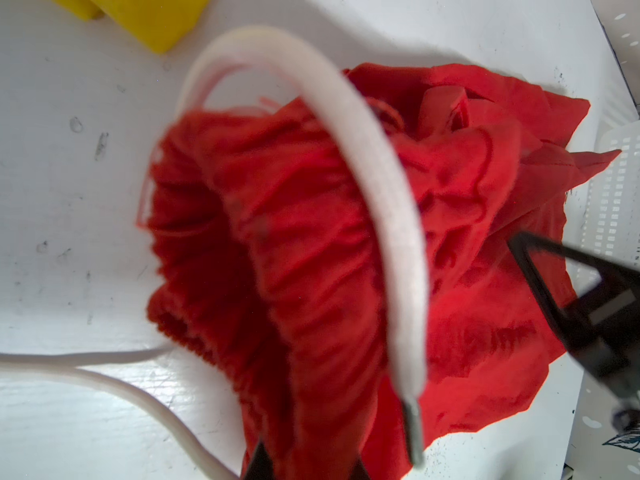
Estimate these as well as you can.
Determine whether the spot at (x=496, y=29) is positioned farther from the camera than the spot at (x=559, y=87).
Options: Yes | No
No
distance from camera to the spot at (x=603, y=27)?
Options: 216 mm | 460 mm | 48 mm | 102 mm
460 mm
Where along the depth axis is the spot at (x=19, y=373), counting from the camera?
Options: 68 mm | 103 mm
103 mm
